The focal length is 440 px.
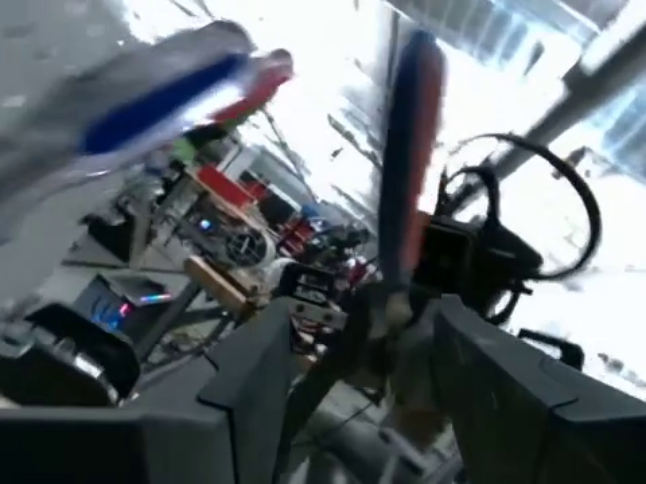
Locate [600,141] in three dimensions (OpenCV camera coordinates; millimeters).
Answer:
(1863, -672, 2890)

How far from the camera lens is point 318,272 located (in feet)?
0.97

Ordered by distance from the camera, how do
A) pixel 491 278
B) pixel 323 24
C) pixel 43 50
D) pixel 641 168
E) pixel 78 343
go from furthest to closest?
pixel 323 24 > pixel 641 168 > pixel 78 343 > pixel 491 278 > pixel 43 50

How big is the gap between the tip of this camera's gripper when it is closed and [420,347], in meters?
0.12

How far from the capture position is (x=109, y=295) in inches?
80.71

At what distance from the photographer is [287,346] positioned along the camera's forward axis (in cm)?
9.1

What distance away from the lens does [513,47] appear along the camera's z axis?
272.4 cm

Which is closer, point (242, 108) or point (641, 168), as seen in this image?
point (242, 108)

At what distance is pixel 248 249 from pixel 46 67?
2332 mm

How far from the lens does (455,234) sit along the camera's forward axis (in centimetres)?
28.0

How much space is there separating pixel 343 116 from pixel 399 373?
5.23 m

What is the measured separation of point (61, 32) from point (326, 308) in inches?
8.06

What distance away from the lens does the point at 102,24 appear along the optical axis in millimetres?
222

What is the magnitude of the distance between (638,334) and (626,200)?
4.123 ft

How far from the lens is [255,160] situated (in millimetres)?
5358

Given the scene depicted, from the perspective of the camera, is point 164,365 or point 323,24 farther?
point 323,24

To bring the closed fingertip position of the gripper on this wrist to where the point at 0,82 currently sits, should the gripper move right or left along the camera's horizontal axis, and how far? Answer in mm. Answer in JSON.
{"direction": "left", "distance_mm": 141}

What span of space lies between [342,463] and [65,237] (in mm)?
2159

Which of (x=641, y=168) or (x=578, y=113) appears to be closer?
(x=578, y=113)

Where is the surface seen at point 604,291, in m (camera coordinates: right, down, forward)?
(2.601, 0.453, 3.966)

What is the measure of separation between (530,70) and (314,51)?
2.40m

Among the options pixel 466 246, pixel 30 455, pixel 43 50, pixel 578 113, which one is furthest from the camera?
pixel 578 113

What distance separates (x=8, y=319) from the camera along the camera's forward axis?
0.32 meters

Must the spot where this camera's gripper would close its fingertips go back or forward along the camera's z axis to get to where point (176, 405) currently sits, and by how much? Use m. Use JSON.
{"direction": "back", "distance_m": 0.052}

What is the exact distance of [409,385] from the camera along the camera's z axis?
0.21m

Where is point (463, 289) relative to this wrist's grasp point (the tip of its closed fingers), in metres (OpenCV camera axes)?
(0.081, 0.011, 0.174)

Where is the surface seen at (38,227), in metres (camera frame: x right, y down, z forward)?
(-0.184, -0.009, 0.282)
